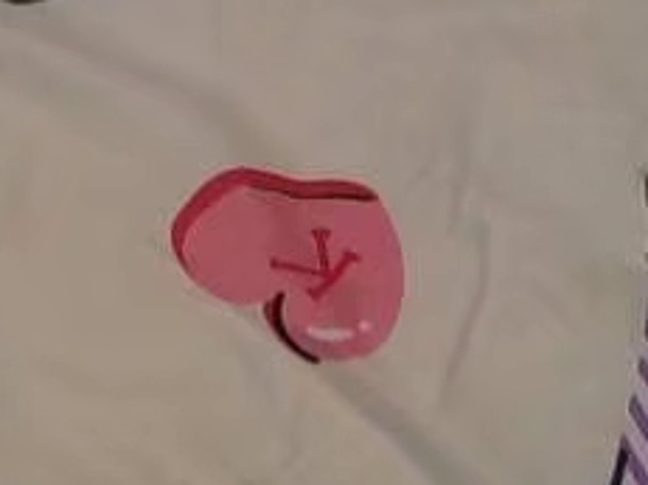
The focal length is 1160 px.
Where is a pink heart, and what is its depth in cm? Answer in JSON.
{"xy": [295, 264], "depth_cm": 34.8}
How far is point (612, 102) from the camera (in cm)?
37.0
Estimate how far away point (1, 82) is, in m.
0.406
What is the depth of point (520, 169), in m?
0.359
